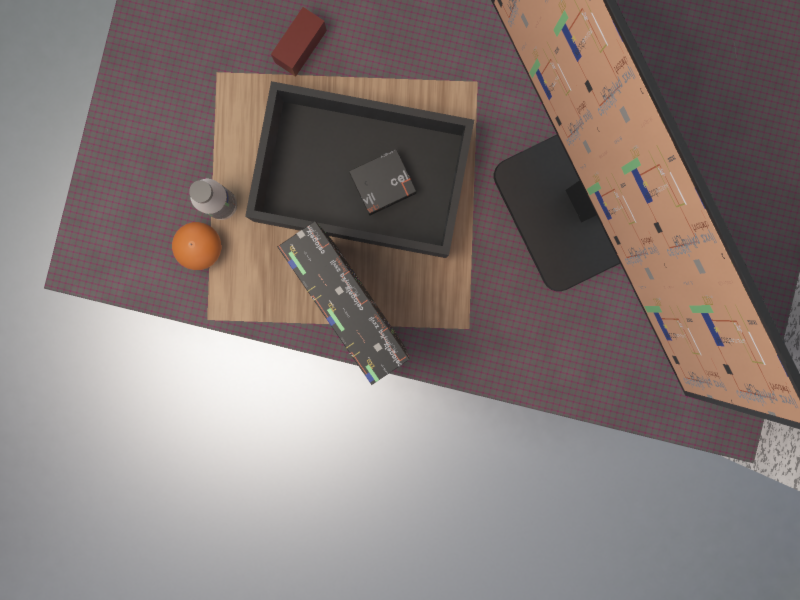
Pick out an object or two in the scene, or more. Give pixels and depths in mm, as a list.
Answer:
- box (344, 302): 1023 mm
- monitor (636, 207): 996 mm

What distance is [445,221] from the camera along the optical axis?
1314mm

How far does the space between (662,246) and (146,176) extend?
0.778 metres

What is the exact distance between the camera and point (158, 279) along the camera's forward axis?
4.310ft

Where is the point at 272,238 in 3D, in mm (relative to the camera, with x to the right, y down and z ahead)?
(-195, -94, 1315)

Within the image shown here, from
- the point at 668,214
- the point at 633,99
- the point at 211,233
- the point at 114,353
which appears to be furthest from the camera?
the point at 114,353

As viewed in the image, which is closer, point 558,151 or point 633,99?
point 633,99

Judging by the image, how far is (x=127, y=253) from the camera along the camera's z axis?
1.314 metres

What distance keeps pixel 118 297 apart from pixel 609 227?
736 mm

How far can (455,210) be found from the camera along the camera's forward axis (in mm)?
1242

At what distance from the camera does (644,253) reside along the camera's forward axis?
104.8 cm

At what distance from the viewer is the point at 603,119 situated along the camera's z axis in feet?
3.158

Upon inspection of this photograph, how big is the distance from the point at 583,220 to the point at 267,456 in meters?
0.972

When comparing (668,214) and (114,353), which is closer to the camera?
(668,214)

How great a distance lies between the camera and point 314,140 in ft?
4.311

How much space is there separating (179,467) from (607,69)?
4.584 ft

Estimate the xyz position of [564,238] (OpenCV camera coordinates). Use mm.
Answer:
(251, -94, 1308)

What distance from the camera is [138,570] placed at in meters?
1.916
